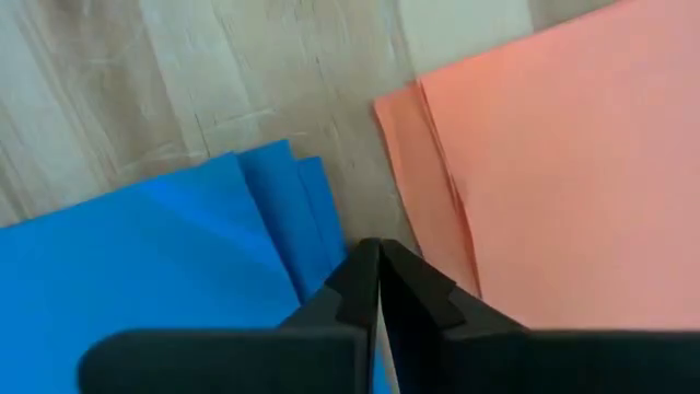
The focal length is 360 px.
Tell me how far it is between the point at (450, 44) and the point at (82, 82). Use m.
around 0.103 metres
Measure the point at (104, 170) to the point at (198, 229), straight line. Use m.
around 0.030 metres
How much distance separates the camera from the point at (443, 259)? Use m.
around 0.121 metres
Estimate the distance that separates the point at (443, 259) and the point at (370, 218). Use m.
around 0.031 metres
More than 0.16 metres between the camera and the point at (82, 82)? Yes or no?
no
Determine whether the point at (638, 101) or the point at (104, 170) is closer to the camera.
the point at (104, 170)
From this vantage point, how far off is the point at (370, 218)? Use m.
around 0.110 metres
